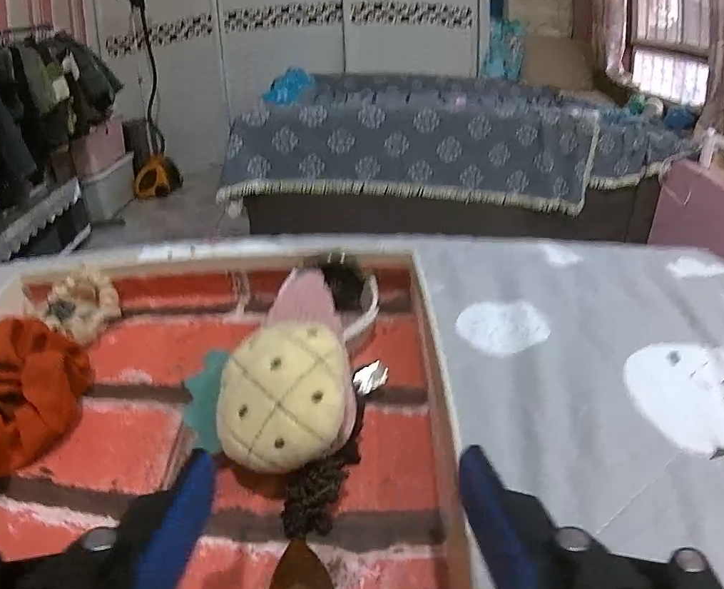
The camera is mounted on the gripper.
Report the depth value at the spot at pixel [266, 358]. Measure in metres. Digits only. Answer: 0.163
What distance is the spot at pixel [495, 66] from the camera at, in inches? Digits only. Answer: 117.6
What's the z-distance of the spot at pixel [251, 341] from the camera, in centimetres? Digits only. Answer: 17.5
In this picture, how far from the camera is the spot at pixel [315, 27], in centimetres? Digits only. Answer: 283.8
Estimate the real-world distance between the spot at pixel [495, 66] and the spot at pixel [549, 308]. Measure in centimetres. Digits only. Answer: 337.6
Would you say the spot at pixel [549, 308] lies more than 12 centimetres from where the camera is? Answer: yes
